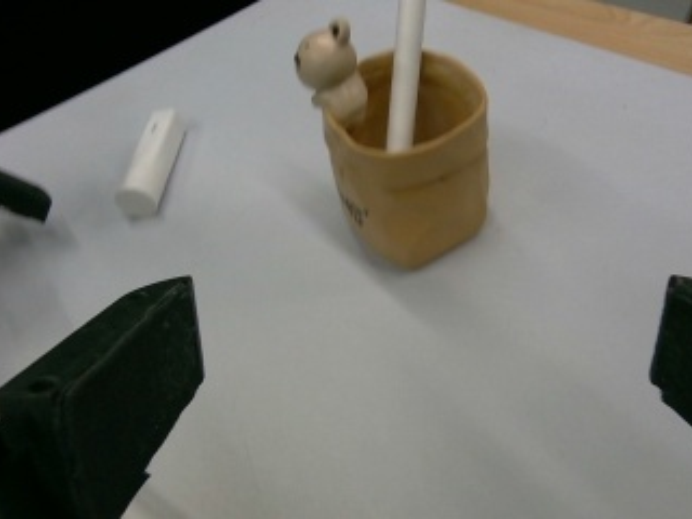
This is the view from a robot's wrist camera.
Looking at this photo, what's the depth of the white stick at <407, 72>?
(A) 36.5 cm
(B) 21.0 cm
(B)
Need to know how much deeper the point at <507, 135> is than the point at <314, 293>.
(A) 1.9 cm
(B) 4.0 cm
(B)
Estimate the camera's range to the point at <608, 442>.
(A) 30.1 cm
(B) 53.6 cm
(C) 16.9 cm
(D) 95.5 cm
(C)
Given the point at <91, 396> and the point at <444, 366>, return the one closer to the camera.
(A) the point at <91, 396>
(B) the point at <444, 366>
(A)
Can you tell if the point at <277, 184> is more than 14 cm away from the camera?
(A) No
(B) Yes
(B)
What's the range from the camera to the point at <122, 156>?
(A) 9.9 cm
(B) 5.2 cm
(C) 18.9 cm
(D) 36.2 cm
(D)
Now find how far the point at <314, 293> is from the white stick at <407, 72>.
(A) 4.2 cm
(B) 19.1 cm
(C) 7.0 cm
(D) 11.6 cm
(D)
